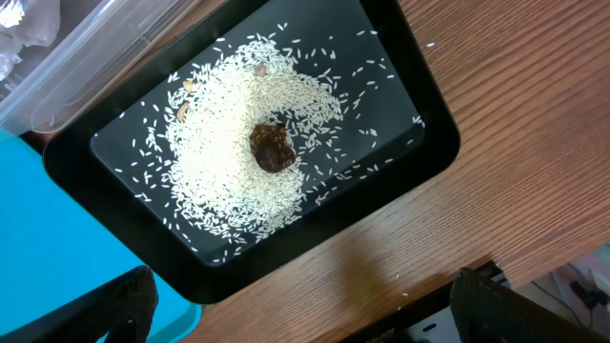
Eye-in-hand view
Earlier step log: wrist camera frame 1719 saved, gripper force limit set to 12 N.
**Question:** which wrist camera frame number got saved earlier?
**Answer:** Frame 1719

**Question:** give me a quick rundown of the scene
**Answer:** A black tray sits on a brown wood-grain surface, holding a loose pile of white, rice-like grains with a dark brown lump on it. There's a clear plastic container at the upper left and a bright blue item at the left edge. Dark gripper parts show at the bottom corners, with some cables at the lower right.

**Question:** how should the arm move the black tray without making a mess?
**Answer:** Keep it level and move it slowly, since the loose grains inside could slide or spill.

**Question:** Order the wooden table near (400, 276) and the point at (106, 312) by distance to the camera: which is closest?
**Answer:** the point at (106, 312)

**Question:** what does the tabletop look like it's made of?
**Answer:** It looks like wood, or a wood-grain finish, with brown streaks running across it.

